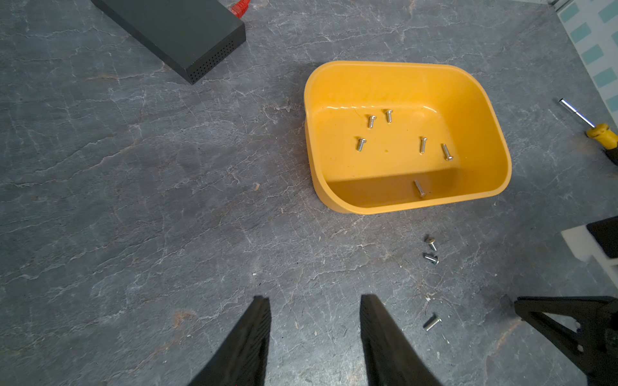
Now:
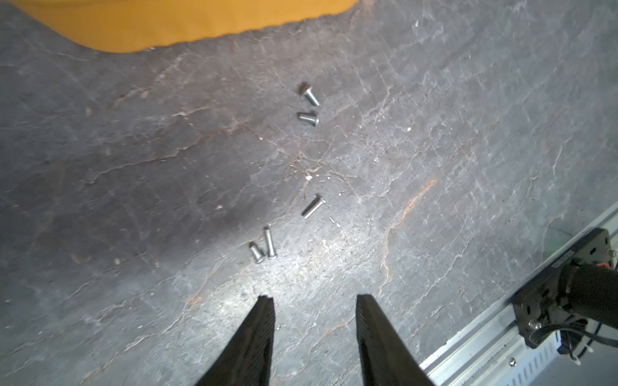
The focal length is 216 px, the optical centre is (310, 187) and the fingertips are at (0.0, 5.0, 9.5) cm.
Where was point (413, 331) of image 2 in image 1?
out of view
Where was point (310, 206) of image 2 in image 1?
[429, 321]
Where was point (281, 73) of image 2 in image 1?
[414, 227]
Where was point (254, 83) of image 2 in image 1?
[399, 232]
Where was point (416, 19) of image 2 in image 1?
[494, 201]
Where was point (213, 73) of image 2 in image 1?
[379, 224]
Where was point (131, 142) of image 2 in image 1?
[335, 258]
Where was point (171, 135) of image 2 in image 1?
[354, 257]
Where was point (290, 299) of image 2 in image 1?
out of view
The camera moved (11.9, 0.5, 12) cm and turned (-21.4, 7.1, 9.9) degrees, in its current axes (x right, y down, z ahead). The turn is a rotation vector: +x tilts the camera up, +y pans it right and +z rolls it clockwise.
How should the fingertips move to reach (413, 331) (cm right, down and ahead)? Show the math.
In image 1: out of view, so can't triangulate
Estimated depth ≈ 22.0 cm
Right of the camera ≈ 10.4 cm
Down from the camera ≈ 13.7 cm
Offset = (right, down, depth) - fingertips = (10.4, 13.7, 22.0) - (0.0, 5.0, 9.5) = (10.4, 8.7, 12.5) cm
Would the fingertips close on that exact spot? no
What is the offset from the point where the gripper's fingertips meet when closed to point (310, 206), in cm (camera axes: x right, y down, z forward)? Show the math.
In image 1: (429, 321)
Lens distortion: small
With the camera's turn undone = (429, 321) rotated by (21.4, -7.1, -9.9) degrees = (396, 207)
Shift in x = 396 - 310 = 86 px
Pixels from centre = 396 - 310 = 86 px
Depth = (focal length · move right - pixels from centre · move ahead) / shift = (216 · 11.9 - 86 · 12) / 86 = (2570.4 - 1032) / 86 = 1538.4 / 86 = 17.9 cm
Right of the camera ≈ 0.0 cm
Down from the camera ≈ 1.4 cm
Offset = (right, down, depth) - fingertips = (0.0, 1.4, 17.9) - (0.0, 5.0, 9.5) = (0.0, -3.6, 8.4) cm
Would the fingertips close on that exact spot? no
